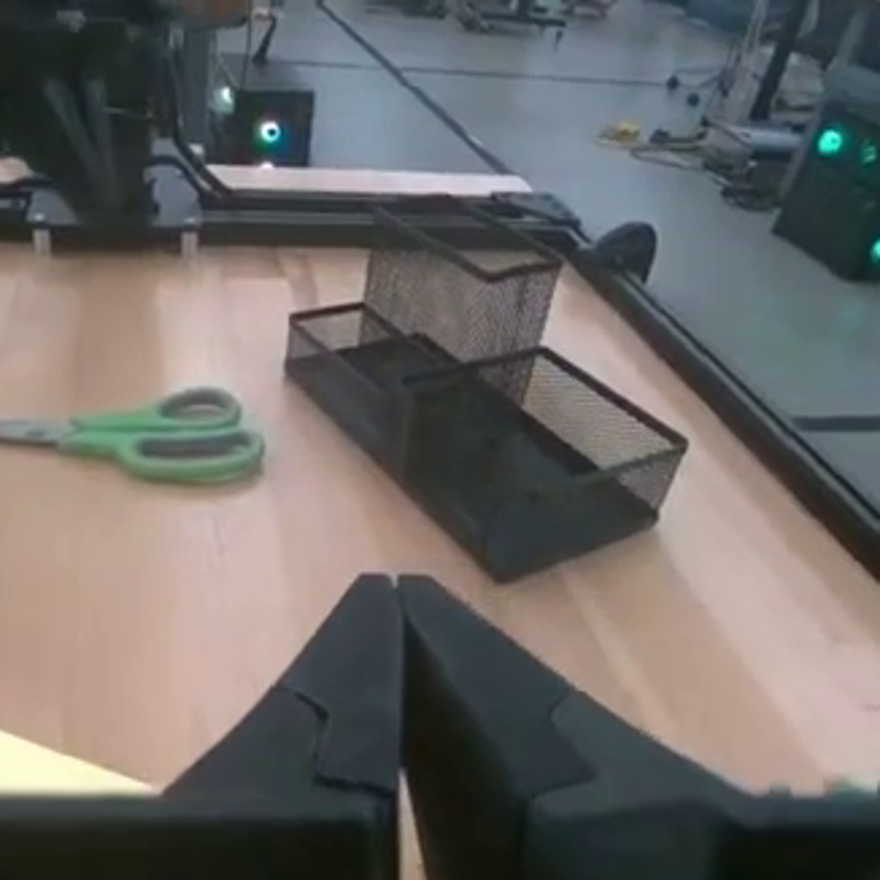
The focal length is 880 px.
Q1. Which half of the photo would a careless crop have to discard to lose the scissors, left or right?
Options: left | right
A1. left

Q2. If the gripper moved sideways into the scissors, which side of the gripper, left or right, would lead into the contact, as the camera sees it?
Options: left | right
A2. left

